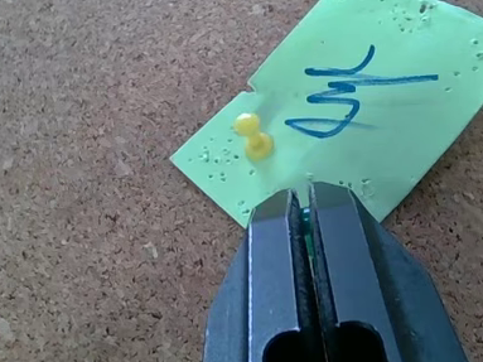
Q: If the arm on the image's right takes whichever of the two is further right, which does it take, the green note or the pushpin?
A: the green note
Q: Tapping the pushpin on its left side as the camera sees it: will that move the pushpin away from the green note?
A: no
